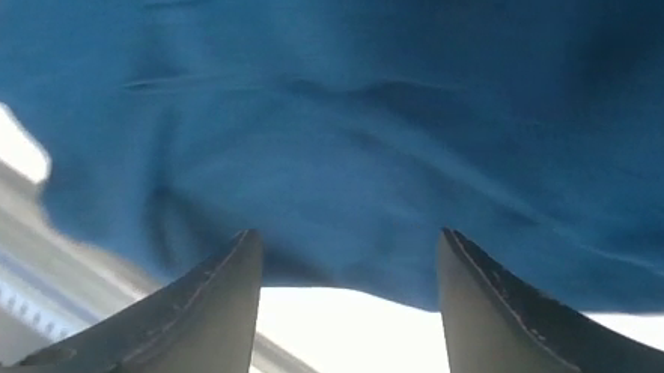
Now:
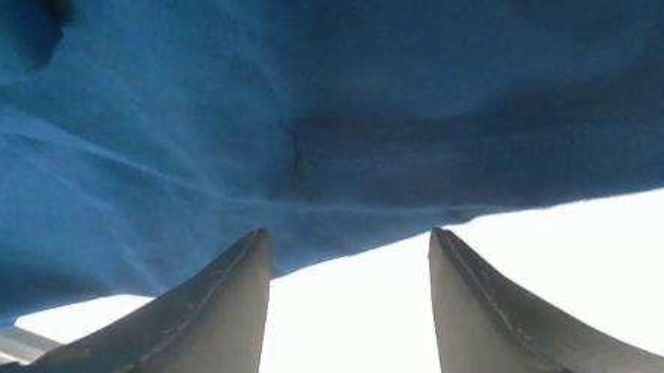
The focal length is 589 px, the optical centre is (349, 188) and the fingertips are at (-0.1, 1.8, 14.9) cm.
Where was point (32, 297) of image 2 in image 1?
[267, 272]
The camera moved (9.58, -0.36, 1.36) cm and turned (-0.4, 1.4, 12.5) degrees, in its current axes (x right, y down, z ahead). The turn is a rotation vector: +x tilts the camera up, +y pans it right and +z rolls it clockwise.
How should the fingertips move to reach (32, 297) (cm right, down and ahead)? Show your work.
Match in image 1: (267, 272)
Lens distortion: small
Without the rotation = (267, 272) rotated by (0.4, -1.4, -12.5) degrees = (272, 285)
Shift in x = 272 - 32 = 240 px
Pixels from centre = 272 - 349 = -77 px
Depth = (focal length × move right - pixels from centre × move ahead) / shift = (589 × 9.58 - (-77) × 1.36) / 240 = (5642.62 - (-104.72)) / 240 = 5747.34 / 240 = 23.9 cm
Right of the camera ≈ -13.0 cm
Down from the camera ≈ 4.5 cm
Offset = (right, down, depth) - fingertips = (-13.0, 4.5, 23.9) - (-0.1, 1.8, 14.9) = (-12.9, 2.7, 9.0) cm
Between the fingers? no
